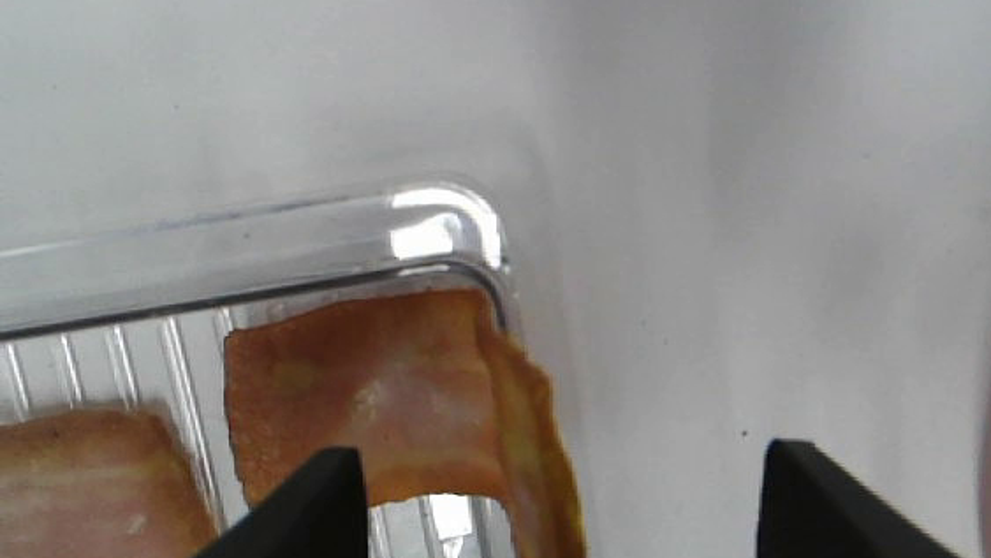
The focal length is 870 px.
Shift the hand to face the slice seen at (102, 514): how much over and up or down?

Left by 9.2cm; down by 3.6cm.

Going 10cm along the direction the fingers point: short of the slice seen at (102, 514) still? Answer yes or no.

No.

